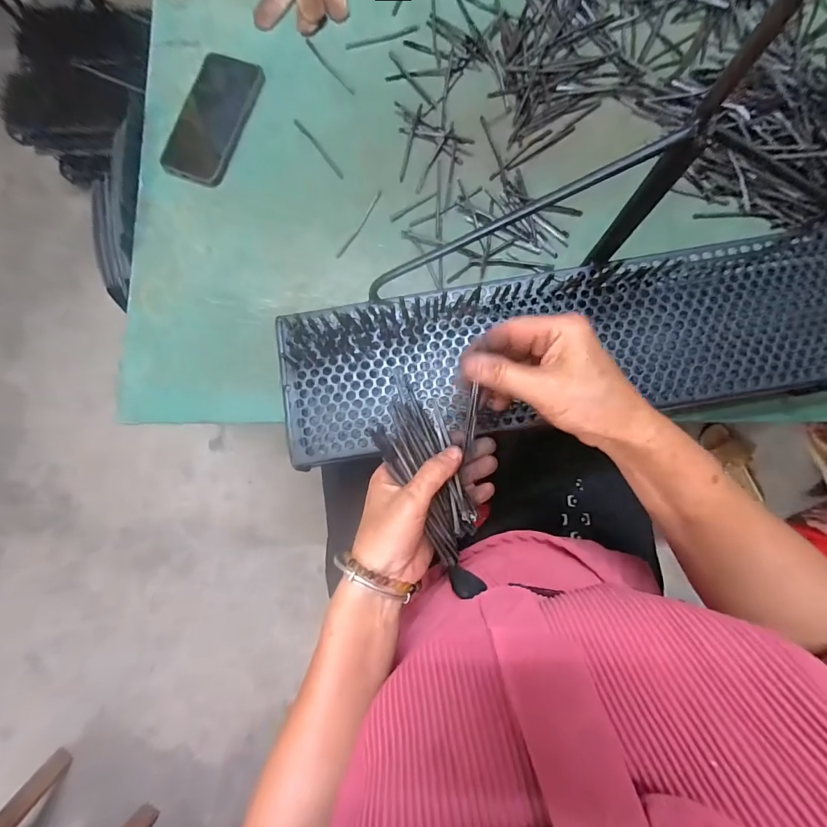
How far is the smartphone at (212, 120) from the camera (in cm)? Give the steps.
Edges: (239, 60), (187, 180)
True size across the line of sight: about 16.2 cm
Size in pixels = sqrt((239 - 187)^2 + (180 - 60)^2) = 131 px
Focal length: about 400 px
Depth = focal length * true size / size in pixels = 400 * 16.2 / 131 = 49.5 cm
